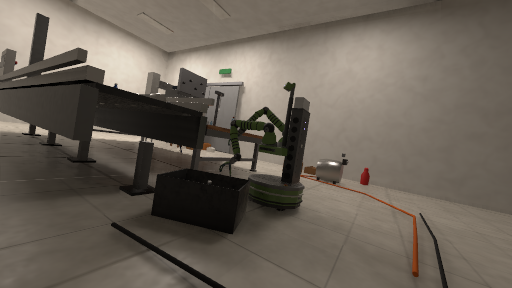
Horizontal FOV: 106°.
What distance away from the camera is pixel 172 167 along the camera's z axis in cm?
329.1

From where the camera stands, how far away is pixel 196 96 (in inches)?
181.65

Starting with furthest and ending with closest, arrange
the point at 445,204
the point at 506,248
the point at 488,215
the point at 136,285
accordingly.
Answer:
the point at 445,204 → the point at 488,215 → the point at 506,248 → the point at 136,285

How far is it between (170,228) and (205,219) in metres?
0.22

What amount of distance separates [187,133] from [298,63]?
559.1cm

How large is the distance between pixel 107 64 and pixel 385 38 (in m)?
10.61

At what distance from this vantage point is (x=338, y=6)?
18.169ft

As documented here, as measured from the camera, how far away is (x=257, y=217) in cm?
169.2

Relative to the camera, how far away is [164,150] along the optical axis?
555.7cm

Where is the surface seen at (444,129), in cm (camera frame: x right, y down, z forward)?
(442.8, -34.1, 459.9)

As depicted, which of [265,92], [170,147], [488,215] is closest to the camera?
[488,215]

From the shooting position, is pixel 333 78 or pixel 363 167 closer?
pixel 363 167

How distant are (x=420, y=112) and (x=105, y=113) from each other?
6.94 meters

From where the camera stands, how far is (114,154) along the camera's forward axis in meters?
3.65

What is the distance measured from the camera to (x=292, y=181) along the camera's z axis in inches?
78.26

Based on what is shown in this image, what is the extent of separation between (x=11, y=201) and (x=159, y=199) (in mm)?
929

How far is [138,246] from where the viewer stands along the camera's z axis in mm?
1032

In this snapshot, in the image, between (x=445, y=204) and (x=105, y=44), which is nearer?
(x=445, y=204)

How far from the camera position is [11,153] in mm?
2527

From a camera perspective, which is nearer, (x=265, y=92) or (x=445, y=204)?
(x=445, y=204)

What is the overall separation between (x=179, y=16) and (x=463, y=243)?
30.165 ft

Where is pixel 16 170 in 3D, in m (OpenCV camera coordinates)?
(-2.337, 0.259, 1.910)

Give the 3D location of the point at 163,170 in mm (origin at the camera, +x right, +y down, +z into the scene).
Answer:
(-1395, 400, 2952)
